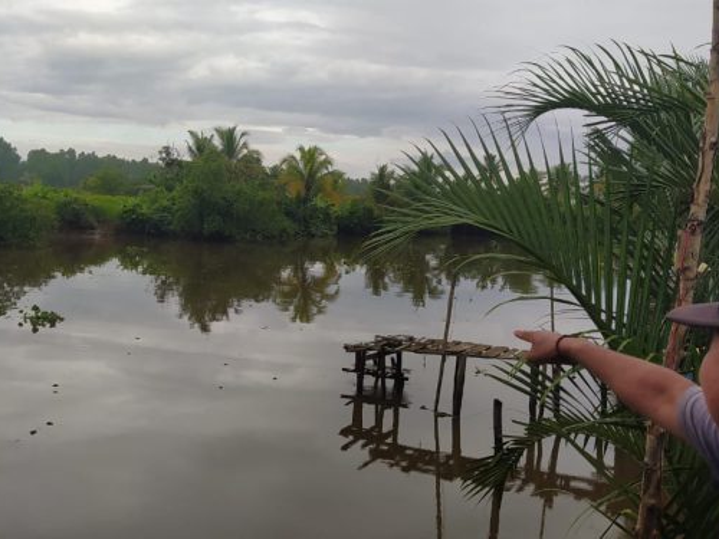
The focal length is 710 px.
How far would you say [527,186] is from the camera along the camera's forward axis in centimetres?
238

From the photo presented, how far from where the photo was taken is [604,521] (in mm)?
8308

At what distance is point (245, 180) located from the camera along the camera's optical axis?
4050cm

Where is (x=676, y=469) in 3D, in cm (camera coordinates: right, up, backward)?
(91, -58, -203)

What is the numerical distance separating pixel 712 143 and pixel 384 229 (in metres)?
1.29

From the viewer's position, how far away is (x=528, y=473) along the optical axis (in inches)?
359

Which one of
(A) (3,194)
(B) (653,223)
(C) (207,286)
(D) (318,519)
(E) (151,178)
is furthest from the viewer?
(E) (151,178)

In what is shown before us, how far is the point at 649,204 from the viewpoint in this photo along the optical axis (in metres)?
2.34

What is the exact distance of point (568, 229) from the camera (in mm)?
2287

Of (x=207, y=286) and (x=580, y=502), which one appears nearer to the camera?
(x=580, y=502)

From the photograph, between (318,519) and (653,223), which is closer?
(653,223)

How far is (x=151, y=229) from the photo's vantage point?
131ft

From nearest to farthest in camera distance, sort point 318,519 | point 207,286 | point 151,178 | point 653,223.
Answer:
point 653,223 → point 318,519 → point 207,286 → point 151,178

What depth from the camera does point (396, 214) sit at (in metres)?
2.94

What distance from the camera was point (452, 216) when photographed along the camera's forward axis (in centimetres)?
246

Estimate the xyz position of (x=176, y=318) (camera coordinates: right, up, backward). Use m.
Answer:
(-4.57, -1.22, -17.81)

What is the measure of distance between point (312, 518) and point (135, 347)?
26.8 feet

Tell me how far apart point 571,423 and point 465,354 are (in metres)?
8.54

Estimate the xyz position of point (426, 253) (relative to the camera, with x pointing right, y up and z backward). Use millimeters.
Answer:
(3730, 882, -39501)

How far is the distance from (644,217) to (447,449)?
7970 mm

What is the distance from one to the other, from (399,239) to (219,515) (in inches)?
219

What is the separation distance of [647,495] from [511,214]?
961mm

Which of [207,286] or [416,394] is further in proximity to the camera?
[207,286]
